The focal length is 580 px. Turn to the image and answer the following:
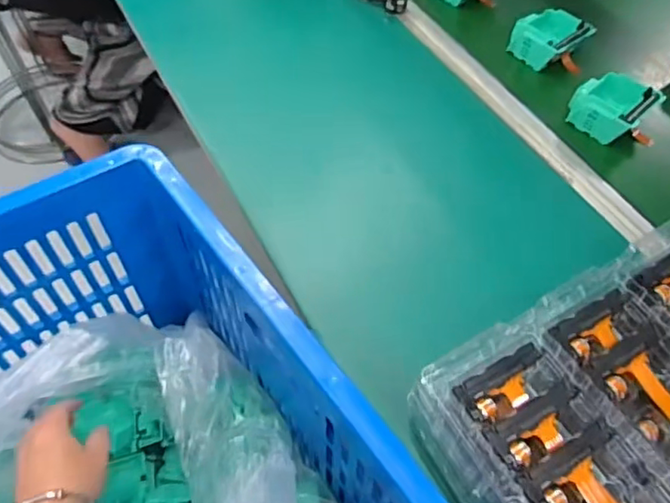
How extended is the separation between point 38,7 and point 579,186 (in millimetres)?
1268

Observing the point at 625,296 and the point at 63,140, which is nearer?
the point at 625,296

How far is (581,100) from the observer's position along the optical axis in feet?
2.10

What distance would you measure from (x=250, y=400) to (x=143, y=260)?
19.2 centimetres

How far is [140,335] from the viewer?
688 millimetres

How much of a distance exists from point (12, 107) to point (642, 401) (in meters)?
1.86

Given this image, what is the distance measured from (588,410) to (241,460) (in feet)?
0.97

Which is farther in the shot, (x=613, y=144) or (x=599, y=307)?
(x=613, y=144)

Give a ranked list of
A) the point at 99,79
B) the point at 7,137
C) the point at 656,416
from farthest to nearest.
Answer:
the point at 7,137
the point at 99,79
the point at 656,416

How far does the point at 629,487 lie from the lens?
0.35 metres

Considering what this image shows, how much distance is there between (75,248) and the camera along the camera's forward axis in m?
0.58

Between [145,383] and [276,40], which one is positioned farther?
[276,40]

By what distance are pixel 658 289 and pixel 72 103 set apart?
5.009 feet

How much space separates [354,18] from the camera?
798mm

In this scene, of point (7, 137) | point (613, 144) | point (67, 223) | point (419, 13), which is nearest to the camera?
point (67, 223)

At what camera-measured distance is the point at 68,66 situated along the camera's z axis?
1906mm

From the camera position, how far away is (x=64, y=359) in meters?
0.58

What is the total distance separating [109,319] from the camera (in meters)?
0.66

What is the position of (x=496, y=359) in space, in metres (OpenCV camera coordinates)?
(0.113, 0.076, 0.398)

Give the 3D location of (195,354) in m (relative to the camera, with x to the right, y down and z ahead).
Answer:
(-0.139, 0.104, 0.600)

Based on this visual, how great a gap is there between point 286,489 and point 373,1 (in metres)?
0.63

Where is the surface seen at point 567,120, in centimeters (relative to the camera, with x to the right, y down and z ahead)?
(27.1, -15.2, 66.1)

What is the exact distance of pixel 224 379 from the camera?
1.976ft
